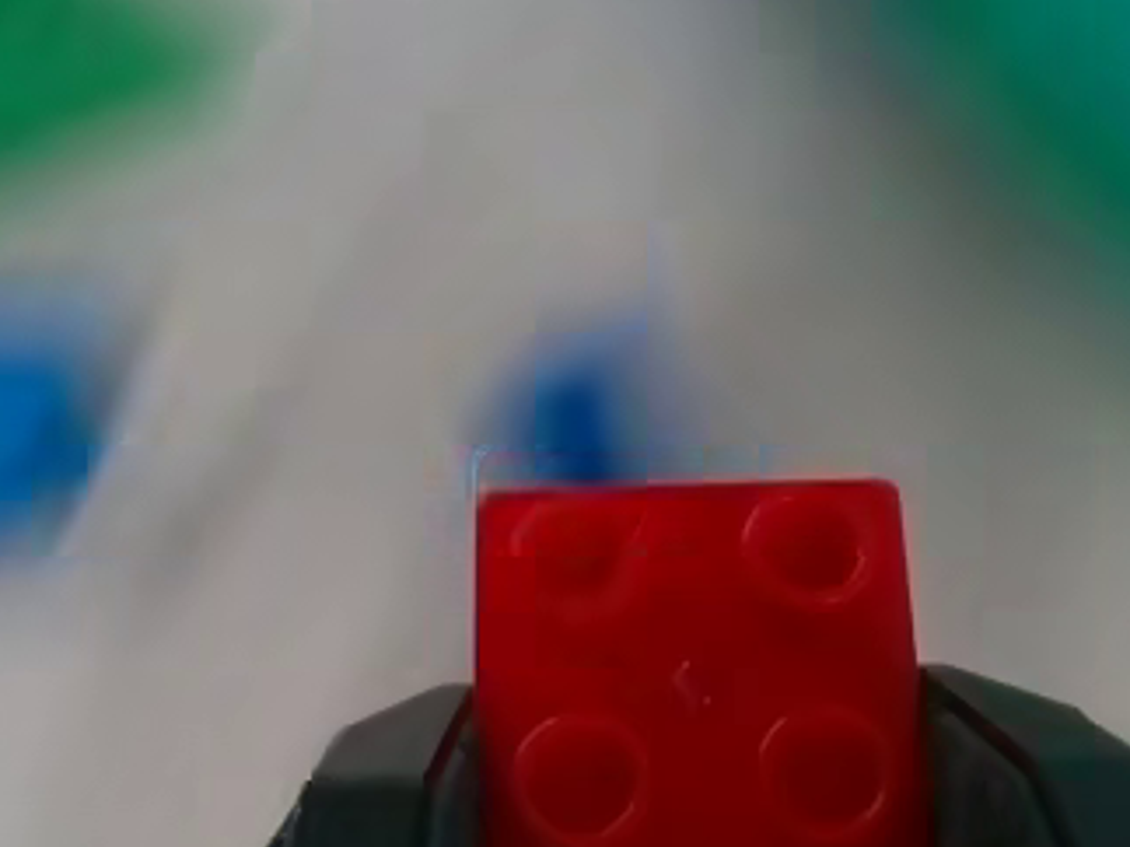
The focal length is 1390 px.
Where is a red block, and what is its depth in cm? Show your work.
Pixel: (690, 701)
Edge pixels: (477, 703), (917, 694)
Span in the image = √((917 − 477)² + (703 − 694)²) = 440 px
Physical span ≈ 2.9 cm
Depth = focal length × physical span ÷ span in the image = 1390 × 2.9 ÷ 440 = 9.2 cm
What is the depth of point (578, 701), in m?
0.092
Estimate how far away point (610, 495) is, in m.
0.099
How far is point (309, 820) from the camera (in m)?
0.073
